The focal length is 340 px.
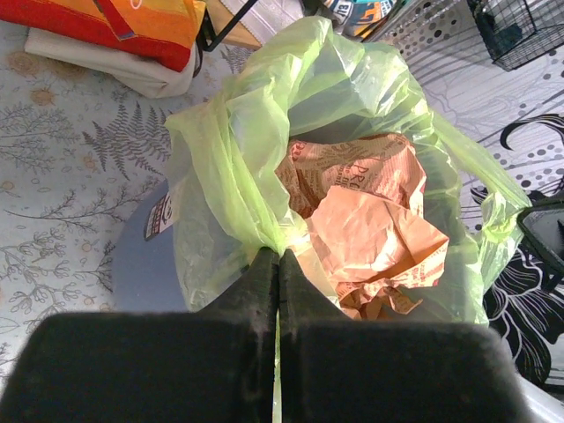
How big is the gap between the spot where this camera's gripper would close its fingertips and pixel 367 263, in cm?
5.5

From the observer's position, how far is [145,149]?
1.409ft

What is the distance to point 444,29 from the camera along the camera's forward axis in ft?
2.453

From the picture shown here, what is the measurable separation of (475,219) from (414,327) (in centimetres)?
84.9

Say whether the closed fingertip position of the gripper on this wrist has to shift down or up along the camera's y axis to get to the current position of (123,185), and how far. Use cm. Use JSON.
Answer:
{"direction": "up", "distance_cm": 5.3}

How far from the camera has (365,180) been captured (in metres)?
0.197

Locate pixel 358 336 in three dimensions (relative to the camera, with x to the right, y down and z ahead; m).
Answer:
(0.008, 0.012, 0.034)

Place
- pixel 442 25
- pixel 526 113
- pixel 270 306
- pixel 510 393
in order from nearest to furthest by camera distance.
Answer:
pixel 510 393 < pixel 270 306 < pixel 526 113 < pixel 442 25

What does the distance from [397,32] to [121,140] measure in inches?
28.47

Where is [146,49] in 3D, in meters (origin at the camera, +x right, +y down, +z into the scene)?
(-0.162, -0.201, 0.406)

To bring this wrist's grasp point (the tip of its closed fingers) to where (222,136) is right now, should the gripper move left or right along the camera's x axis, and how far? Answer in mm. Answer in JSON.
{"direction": "left", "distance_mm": 23}

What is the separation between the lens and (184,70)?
456 mm

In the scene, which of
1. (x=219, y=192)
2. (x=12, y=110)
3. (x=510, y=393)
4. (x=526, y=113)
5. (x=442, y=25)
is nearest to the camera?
(x=510, y=393)

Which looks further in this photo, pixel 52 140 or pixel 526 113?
pixel 526 113

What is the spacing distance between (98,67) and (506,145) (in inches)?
29.58

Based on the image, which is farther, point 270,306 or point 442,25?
point 442,25

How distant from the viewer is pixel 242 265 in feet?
0.458

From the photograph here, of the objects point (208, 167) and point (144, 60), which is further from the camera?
point (144, 60)

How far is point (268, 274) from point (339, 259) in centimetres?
7.3

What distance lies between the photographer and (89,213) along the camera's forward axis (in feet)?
1.198

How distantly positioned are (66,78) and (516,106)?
78.2 cm

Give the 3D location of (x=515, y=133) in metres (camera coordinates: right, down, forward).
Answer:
(0.478, -0.172, 0.691)

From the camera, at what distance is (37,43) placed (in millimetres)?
357

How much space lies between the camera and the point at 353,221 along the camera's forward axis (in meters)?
0.177

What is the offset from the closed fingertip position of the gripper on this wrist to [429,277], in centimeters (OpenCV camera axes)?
(9.0, 2.0, 5.3)

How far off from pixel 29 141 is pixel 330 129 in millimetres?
313

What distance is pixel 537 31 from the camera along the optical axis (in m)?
0.612
